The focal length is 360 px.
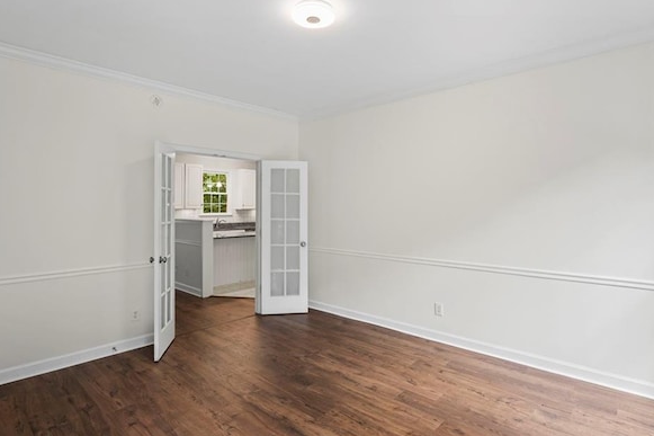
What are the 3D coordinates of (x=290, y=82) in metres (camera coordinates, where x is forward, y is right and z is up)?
(3.74, -0.37, 1.38)

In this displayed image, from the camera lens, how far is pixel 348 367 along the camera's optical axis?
314cm

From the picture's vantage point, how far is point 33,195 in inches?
117

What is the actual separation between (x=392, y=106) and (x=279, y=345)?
9.41ft

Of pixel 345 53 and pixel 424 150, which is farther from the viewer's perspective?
pixel 424 150

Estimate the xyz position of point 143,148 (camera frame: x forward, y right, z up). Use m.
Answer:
(3.63, -1.83, 0.69)

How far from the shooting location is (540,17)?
249 cm

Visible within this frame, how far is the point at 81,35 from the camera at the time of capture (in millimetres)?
2697

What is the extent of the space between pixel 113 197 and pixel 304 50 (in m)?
2.22

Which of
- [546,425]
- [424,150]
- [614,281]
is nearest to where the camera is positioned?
[546,425]

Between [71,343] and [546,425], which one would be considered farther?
[71,343]

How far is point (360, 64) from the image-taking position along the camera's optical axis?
3.27 metres

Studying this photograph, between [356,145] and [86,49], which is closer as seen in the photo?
[86,49]

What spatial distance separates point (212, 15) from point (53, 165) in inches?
75.3

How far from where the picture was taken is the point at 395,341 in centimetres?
376

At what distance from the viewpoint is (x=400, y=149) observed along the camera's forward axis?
409cm

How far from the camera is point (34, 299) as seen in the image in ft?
9.77

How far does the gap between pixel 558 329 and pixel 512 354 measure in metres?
0.46

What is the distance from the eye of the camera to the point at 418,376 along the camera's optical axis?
2.98 metres

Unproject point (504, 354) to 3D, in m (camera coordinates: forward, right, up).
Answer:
(3.33, 1.63, -1.25)

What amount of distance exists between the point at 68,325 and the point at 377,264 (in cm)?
312

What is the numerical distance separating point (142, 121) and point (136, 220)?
3.24 feet

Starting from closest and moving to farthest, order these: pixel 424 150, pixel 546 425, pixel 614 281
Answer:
1. pixel 546 425
2. pixel 614 281
3. pixel 424 150
